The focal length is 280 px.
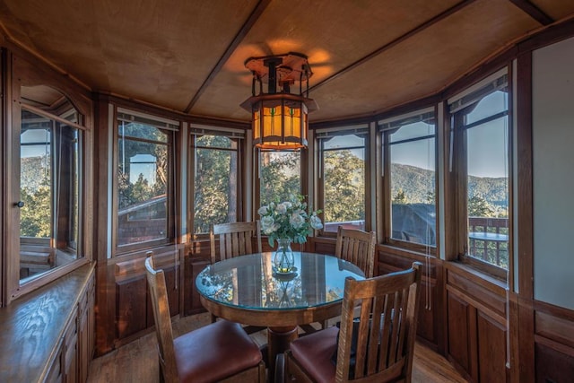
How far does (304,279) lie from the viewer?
2021mm

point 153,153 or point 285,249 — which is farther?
point 153,153

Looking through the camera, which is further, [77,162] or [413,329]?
[77,162]

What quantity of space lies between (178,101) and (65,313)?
211cm

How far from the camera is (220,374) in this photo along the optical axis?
5.03 feet

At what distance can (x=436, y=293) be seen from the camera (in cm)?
253

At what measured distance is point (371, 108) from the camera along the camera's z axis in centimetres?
307

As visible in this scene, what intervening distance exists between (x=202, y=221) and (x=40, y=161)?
182 centimetres

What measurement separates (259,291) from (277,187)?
2047 millimetres

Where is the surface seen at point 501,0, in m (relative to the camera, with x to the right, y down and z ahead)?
(1.02, -0.91, 1.31)

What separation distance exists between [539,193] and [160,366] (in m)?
2.38

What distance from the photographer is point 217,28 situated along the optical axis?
5.04 ft

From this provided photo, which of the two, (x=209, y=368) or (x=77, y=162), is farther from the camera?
(x=77, y=162)

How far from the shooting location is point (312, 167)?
364 centimetres

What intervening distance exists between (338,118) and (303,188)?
0.99m

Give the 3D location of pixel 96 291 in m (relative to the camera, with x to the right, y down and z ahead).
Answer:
(-1.69, 0.89, 2.46)

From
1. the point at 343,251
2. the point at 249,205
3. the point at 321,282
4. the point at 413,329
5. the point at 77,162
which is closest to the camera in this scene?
the point at 413,329

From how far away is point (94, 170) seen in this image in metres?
2.48

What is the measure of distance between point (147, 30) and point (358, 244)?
2336 millimetres

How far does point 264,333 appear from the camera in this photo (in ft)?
9.43

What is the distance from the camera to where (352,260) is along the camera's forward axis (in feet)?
8.86

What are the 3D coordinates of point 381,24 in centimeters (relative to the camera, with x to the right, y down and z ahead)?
(52, -91, 151)

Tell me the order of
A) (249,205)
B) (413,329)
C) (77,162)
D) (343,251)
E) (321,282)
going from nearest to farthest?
1. (413,329)
2. (321,282)
3. (77,162)
4. (343,251)
5. (249,205)
